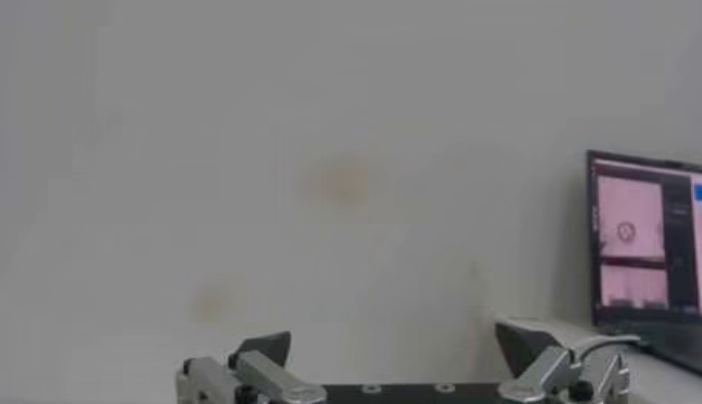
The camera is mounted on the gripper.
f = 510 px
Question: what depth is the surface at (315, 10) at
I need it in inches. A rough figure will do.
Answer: Approx. 28 in

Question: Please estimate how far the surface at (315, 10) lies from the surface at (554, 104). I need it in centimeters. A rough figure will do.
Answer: Approx. 38 cm

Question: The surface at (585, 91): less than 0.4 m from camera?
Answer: No

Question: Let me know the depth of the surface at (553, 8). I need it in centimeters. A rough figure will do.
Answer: Approx. 76 cm

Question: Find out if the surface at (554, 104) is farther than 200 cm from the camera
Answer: No

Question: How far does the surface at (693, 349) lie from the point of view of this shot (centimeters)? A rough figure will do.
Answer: Approx. 56 cm

